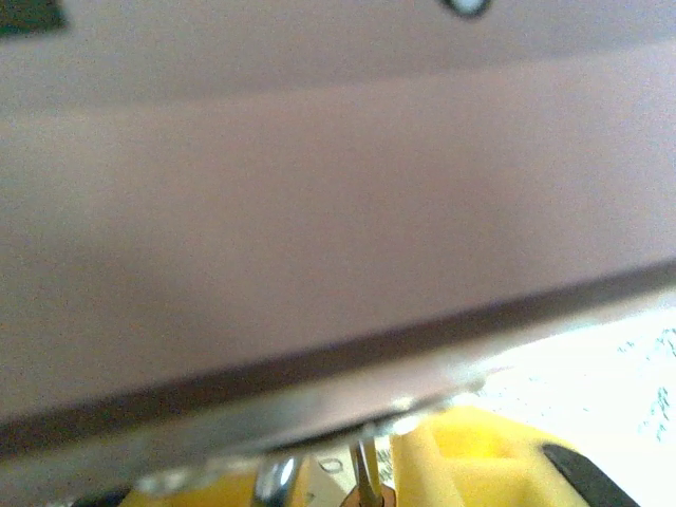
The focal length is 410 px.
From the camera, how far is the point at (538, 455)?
61 millimetres
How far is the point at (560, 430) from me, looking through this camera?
112 millimetres
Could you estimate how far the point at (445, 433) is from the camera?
71 millimetres
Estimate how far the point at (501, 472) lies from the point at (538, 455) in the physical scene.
7 millimetres
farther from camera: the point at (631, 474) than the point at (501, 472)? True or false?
True
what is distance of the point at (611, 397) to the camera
117 millimetres
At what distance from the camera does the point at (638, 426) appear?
117 millimetres
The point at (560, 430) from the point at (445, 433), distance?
62 millimetres
